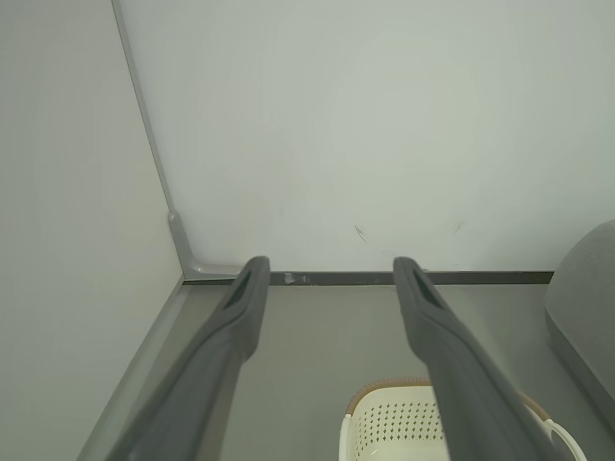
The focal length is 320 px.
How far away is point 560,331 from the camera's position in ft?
1.97

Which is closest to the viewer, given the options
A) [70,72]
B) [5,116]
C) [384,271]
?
[5,116]

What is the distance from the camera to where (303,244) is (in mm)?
896

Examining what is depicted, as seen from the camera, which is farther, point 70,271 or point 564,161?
point 564,161

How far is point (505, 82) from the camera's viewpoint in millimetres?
634

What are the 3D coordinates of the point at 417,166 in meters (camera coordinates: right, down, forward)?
(0.270, -0.158, 0.752)

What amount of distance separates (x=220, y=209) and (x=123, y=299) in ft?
1.00

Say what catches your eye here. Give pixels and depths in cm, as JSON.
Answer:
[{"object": "basket", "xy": [390, 416], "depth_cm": 51.2}]

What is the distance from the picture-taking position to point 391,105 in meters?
0.69

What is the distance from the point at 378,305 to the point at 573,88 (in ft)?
2.28

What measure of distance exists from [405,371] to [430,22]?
0.73 metres

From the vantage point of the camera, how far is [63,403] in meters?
0.52

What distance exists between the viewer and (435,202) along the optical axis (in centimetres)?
79.5

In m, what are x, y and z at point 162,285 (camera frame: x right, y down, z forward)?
(-0.355, 0.137, 0.809)

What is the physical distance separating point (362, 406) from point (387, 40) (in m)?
0.69

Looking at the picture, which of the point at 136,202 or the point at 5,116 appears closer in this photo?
the point at 5,116

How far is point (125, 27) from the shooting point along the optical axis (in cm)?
66.1

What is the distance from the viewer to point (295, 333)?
2.607 feet
